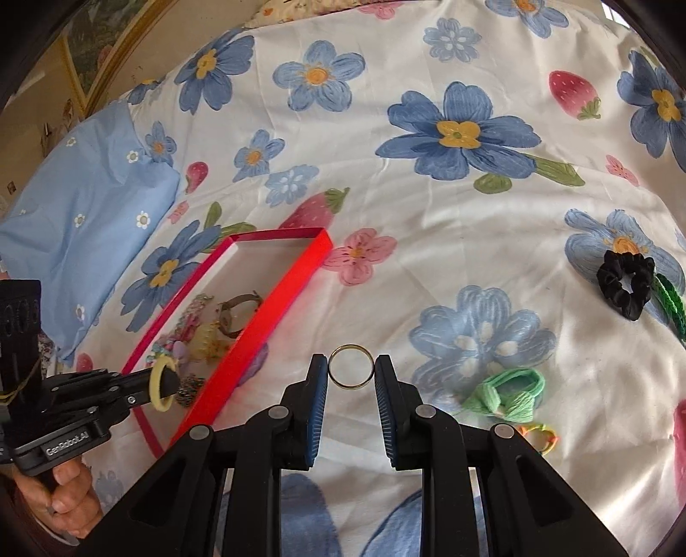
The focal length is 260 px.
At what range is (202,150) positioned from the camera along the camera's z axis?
0.55 meters

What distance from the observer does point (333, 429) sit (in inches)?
6.28

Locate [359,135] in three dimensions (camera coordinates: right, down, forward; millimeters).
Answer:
(21, -300, 438)

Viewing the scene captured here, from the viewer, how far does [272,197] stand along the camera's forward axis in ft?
1.49

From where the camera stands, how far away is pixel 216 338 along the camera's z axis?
240 mm

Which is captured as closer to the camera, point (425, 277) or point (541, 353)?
point (541, 353)

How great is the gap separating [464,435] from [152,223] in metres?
0.82

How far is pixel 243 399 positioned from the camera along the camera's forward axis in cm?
19.6

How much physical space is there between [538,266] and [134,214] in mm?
856

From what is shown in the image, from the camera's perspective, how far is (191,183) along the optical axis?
0.62 meters

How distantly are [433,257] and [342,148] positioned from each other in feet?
1.08

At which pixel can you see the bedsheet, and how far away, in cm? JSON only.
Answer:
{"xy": [429, 240], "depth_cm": 24.7}

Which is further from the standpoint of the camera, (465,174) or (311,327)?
(465,174)

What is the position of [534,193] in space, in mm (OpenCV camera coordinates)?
(226, -122, 245)

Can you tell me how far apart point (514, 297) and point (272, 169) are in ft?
1.63

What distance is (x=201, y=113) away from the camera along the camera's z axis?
0.47 m

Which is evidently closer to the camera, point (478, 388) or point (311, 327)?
point (478, 388)

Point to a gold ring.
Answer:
(350, 372)

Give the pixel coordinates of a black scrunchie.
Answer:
(625, 285)

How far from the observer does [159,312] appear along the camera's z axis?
350 mm
